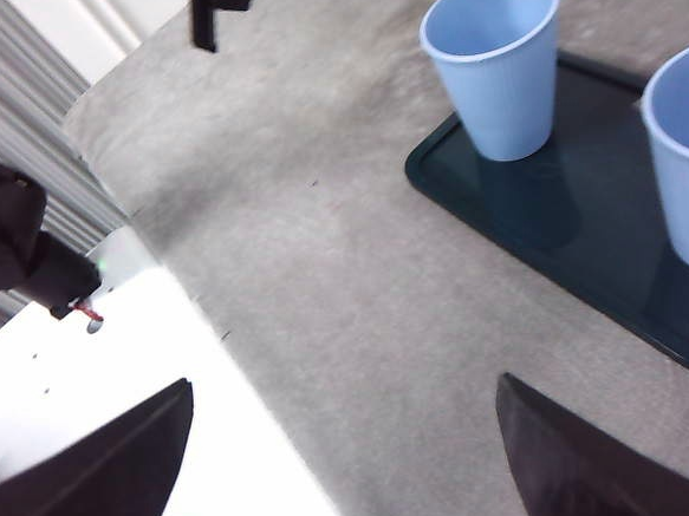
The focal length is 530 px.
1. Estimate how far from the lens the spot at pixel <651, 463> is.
It's about 8.2 cm away.
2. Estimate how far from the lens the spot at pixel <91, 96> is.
It's about 77.2 cm away.
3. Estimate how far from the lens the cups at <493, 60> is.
It's about 31.1 cm away.
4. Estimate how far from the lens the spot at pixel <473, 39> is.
It's about 37.1 cm away.
